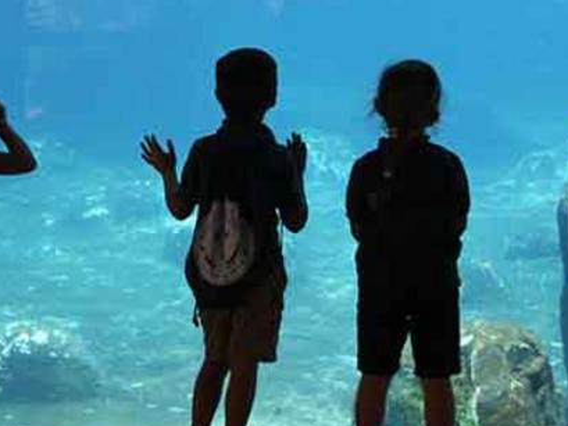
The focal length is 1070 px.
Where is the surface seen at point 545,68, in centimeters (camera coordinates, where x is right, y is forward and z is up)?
(1837, 7743, 1022)

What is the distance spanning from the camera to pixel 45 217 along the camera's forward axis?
29.8m

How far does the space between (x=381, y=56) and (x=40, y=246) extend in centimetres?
5539

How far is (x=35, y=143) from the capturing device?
4315 centimetres

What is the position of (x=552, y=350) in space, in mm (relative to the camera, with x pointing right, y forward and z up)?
(4517, 18531, -2332)

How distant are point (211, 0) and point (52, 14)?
15430 mm

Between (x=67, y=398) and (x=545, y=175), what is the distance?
2741 centimetres

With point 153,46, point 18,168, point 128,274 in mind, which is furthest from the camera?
point 153,46

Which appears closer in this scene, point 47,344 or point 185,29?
point 47,344

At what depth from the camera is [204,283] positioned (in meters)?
2.49

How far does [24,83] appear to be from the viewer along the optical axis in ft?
177

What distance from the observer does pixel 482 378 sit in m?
9.37

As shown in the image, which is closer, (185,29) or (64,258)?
(64,258)

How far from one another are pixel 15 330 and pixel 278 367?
13.8ft

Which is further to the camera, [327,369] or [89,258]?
[89,258]

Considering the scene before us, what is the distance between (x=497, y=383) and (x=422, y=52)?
73006 millimetres

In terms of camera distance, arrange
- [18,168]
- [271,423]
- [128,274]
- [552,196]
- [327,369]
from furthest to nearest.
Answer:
[552,196] > [128,274] > [327,369] > [271,423] > [18,168]

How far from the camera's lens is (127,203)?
29.8 meters

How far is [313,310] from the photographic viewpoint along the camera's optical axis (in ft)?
69.6

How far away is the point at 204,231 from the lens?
2.50m

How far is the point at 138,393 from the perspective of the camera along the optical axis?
50.1ft

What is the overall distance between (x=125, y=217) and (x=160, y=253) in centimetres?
344

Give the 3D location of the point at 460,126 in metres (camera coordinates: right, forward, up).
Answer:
(8.23, 51.05, 4.05)
